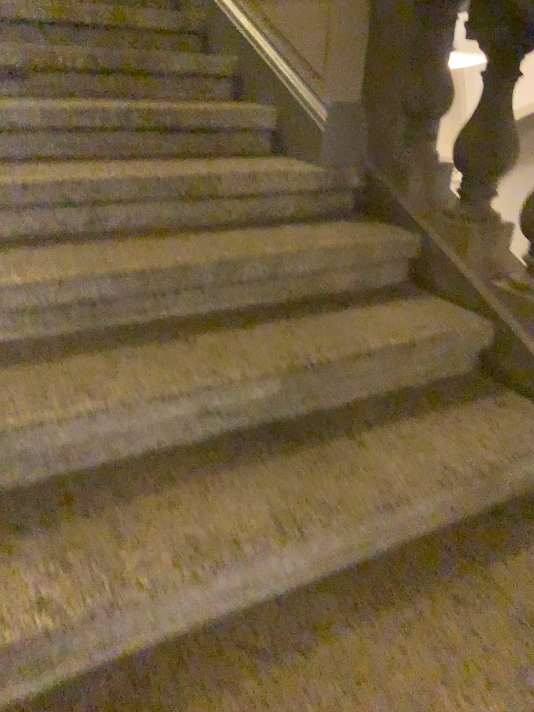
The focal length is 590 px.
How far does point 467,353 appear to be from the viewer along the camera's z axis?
1.61m

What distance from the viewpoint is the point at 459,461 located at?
1.28 meters

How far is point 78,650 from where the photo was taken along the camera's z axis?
0.91 metres

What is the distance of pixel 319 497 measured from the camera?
3.71 feet

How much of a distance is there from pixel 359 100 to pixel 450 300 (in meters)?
0.74

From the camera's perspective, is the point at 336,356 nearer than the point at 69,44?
Yes

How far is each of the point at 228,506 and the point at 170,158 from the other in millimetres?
1142

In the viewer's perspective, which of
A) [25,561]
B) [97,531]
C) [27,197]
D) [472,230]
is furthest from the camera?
[472,230]

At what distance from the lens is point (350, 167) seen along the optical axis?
1.98 m

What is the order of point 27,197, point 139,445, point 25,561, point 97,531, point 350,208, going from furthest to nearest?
point 350,208
point 27,197
point 139,445
point 97,531
point 25,561

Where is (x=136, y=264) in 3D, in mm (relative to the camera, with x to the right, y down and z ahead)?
(-317, -205, 1454)

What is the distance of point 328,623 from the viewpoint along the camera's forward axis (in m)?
1.08

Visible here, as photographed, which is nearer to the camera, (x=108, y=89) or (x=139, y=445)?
(x=139, y=445)

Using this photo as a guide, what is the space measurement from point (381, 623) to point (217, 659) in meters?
0.30

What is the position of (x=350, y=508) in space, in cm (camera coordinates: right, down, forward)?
(16, 31, 114)

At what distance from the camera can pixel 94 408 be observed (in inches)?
45.3

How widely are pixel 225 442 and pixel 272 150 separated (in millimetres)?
1295

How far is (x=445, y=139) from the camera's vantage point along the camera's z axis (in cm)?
171

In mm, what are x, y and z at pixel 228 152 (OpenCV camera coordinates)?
(-123, -634, 1931)

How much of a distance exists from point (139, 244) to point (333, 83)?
93 cm

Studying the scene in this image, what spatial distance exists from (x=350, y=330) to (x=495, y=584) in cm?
64

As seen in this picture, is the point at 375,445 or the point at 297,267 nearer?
the point at 375,445

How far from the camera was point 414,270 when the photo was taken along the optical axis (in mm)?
1786
